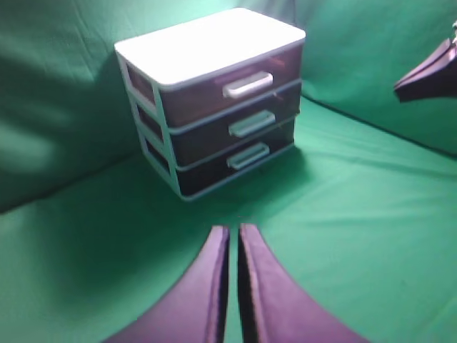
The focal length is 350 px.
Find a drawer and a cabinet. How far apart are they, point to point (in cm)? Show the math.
Drawer: at (235, 86), depth: about 66.7 cm
Cabinet: at (215, 100), depth: about 67.0 cm
Difference across the image: about 4.8 cm
Depth difference = 67.0 - 66.7 = 0.3 cm
Distance = sqrt(difference across the image^2 + depth difference^2) = sqrt(4.8^2 + 0.3^2) = 4.8 cm
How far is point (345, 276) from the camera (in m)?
0.62
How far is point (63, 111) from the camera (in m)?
0.76
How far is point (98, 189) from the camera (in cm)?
83.1
